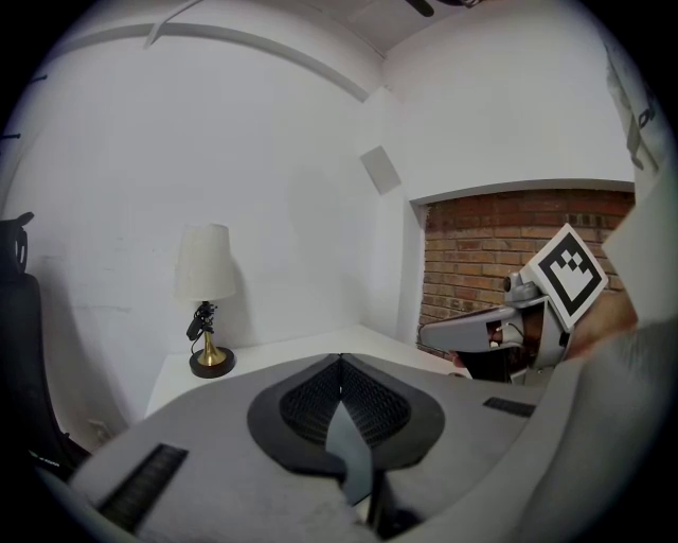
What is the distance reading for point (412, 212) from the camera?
825 mm

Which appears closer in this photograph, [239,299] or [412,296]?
[239,299]

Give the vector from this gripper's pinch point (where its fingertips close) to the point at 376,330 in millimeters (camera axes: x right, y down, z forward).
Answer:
(199, 287, 755)

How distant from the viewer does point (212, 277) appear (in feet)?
1.023

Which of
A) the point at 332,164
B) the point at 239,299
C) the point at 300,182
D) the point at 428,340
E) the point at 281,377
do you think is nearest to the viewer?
the point at 281,377

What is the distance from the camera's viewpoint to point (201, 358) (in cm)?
32.6

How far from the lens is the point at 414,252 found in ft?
2.768

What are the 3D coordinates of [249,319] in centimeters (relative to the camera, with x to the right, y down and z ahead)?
(-31.8, 17.2, 50.2)

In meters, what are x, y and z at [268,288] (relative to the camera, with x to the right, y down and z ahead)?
(-0.258, 0.066, 0.543)

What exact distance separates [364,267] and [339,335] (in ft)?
1.211

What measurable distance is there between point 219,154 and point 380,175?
769 millimetres

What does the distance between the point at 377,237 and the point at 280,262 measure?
1.843ft

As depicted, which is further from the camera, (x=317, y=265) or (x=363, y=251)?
(x=363, y=251)

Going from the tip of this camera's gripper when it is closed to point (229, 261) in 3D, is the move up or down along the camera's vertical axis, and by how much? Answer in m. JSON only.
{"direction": "up", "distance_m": 0.078}

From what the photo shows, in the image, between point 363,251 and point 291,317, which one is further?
point 363,251

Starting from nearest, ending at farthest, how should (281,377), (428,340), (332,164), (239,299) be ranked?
(281,377)
(428,340)
(239,299)
(332,164)

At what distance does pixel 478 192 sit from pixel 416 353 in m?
0.769

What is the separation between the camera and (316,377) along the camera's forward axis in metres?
0.074

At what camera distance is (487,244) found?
604 millimetres

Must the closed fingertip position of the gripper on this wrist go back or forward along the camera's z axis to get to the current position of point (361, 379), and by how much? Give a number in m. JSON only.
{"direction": "back", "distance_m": 0.032}

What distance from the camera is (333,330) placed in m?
0.726

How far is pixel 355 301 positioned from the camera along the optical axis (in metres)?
0.805

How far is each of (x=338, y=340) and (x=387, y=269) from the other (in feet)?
1.466

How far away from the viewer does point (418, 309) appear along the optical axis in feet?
2.890

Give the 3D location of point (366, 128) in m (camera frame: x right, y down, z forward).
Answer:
(0.148, -0.819, 0.735)

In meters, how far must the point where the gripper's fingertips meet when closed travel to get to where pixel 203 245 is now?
0.389

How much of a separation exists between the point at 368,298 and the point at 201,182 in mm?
887
